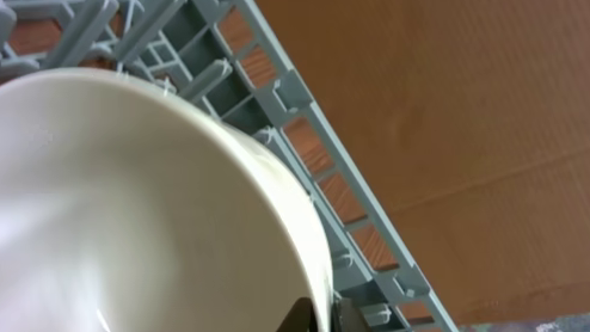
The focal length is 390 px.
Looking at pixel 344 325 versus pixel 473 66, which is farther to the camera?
pixel 473 66

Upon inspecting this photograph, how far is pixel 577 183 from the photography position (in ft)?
1.30

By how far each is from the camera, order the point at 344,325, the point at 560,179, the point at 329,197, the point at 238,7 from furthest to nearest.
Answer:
the point at 560,179
the point at 329,197
the point at 238,7
the point at 344,325

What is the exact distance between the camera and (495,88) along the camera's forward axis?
394 millimetres

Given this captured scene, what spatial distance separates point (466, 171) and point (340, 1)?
243 millimetres

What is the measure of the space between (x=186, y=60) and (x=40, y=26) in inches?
4.02

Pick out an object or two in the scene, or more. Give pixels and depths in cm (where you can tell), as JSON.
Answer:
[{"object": "white bowl", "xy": [123, 227]}, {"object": "grey dish rack", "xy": [338, 203], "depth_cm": 32.9}]

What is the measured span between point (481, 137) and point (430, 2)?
0.512ft

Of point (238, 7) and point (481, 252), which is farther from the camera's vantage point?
point (481, 252)

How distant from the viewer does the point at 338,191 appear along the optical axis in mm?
324

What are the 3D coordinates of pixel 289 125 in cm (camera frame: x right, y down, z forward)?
(-0.4, -3.2, 31.9)

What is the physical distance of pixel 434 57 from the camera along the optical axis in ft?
1.34

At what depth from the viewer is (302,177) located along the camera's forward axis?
329mm

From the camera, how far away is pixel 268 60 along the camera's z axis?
12.05 inches

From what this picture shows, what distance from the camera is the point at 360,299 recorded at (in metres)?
0.36

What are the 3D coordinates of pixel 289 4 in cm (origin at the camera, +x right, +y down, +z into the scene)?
(-0.5, -18.8, 45.8)

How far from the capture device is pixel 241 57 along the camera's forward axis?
1.029 ft

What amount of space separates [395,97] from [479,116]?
95 mm
